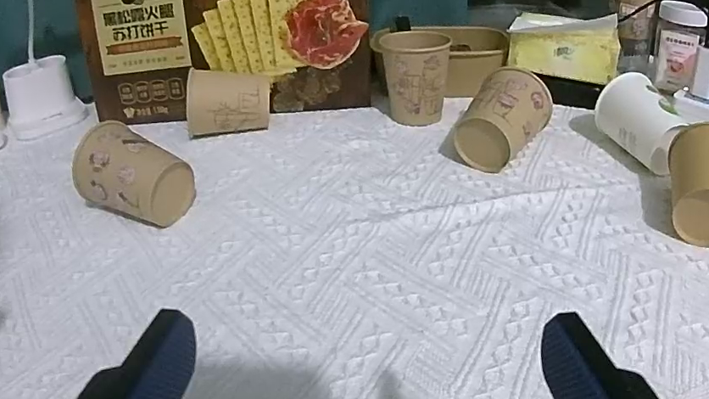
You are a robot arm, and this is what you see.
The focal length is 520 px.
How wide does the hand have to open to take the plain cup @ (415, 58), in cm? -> Measured across, the plain cup @ (415, 58) comes to 6.1 cm.
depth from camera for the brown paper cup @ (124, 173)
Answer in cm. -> The camera sees the brown paper cup @ (124, 173) at a depth of 36.1 cm.
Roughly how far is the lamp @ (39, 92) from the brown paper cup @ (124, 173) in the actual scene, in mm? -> Straight-line distance, the lamp @ (39, 92) to the brown paper cup @ (124, 173): 323 mm.
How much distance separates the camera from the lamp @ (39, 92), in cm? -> The distance from the camera to the lamp @ (39, 92) is 56.1 cm.
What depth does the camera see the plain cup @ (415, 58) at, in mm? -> The camera is separated from the plain cup @ (415, 58) by 484 mm.
